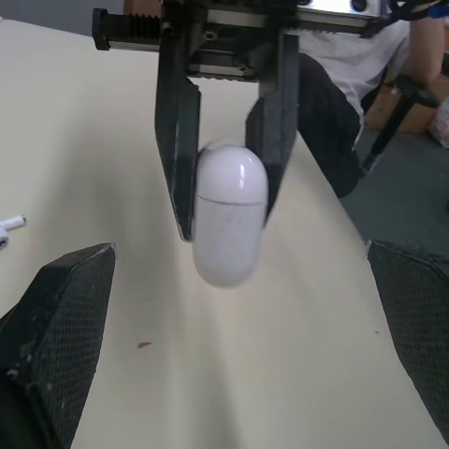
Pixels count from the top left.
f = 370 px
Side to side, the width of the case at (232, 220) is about 1.9 cm.
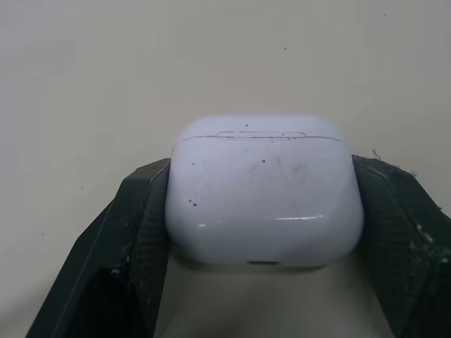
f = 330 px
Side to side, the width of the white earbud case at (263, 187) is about 4.7 cm.
